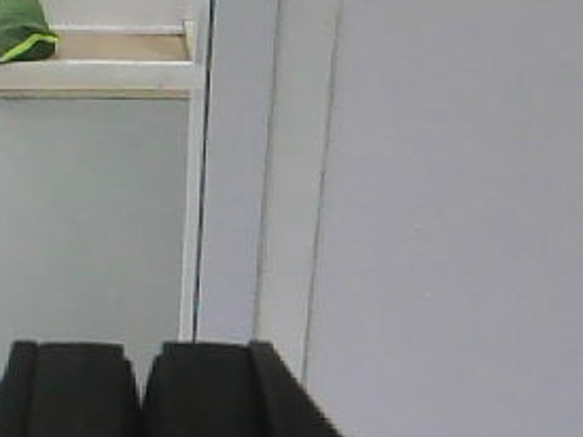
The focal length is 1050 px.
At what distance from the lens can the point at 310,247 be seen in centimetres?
54.8

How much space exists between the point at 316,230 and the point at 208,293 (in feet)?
0.21

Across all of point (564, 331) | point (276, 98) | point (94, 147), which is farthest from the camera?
point (94, 147)

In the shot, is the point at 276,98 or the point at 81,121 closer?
the point at 276,98

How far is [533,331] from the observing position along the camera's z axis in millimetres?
609

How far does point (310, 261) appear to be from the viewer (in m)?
0.55

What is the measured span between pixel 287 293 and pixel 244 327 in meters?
0.03

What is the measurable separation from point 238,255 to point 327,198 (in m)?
0.05

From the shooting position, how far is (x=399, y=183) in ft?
1.79

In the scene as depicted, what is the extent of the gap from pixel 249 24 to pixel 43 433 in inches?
15.64

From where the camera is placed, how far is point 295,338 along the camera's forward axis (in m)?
0.57

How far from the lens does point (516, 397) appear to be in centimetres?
62.7

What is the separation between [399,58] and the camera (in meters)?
0.51

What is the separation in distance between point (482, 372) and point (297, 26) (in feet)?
0.77

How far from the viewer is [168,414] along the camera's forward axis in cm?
9.6

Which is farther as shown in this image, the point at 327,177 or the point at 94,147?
the point at 94,147

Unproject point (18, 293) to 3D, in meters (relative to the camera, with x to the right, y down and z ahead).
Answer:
(-0.470, 0.132, 1.791)

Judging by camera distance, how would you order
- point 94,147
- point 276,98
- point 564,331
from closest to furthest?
point 276,98
point 564,331
point 94,147

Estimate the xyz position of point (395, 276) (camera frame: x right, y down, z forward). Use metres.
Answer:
(0.054, 0.030, 0.571)

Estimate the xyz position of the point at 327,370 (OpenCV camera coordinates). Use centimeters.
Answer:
(1.9, 8.2, 58.9)

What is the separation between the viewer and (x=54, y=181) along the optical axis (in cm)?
217.2

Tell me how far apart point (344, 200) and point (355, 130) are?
38 mm
